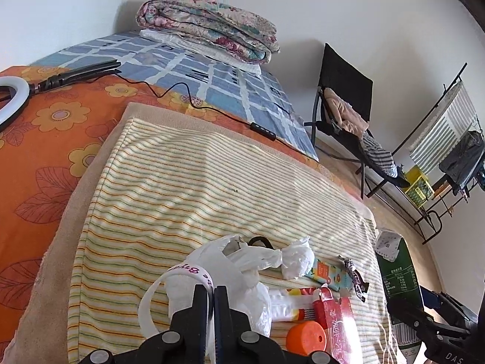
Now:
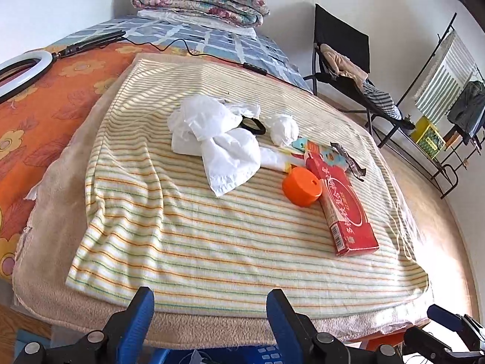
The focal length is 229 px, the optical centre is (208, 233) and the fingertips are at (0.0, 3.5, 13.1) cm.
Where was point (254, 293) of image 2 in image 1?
out of view
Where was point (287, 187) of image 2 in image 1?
[291, 344]
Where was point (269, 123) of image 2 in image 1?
[279, 246]
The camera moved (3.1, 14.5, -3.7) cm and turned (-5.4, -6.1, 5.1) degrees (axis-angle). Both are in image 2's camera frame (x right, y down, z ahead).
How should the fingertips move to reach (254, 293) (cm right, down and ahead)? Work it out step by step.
In image 1: out of view, so can't triangulate
Depth: about 18.9 cm
Right of the camera: about 3.9 cm
Down from the camera: about 5.2 cm
Offset = (right, down, depth) - fingertips = (3.9, 5.2, 18.9) - (0.0, 3.5, 13.1) = (3.9, 1.7, 5.8) cm
Between the fingers? no
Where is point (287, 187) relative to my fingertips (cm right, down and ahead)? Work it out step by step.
In image 1: (291, 344)
Lens distortion: too large to triangulate
Depth: about 24.6 cm
Right of the camera: about 9.0 cm
Down from the camera: about -5.2 cm
Offset = (right, down, depth) - fingertips = (9.0, -5.2, 24.6) - (0.0, 3.5, 13.1) = (9.0, -8.7, 11.5) cm
Between the fingers? no
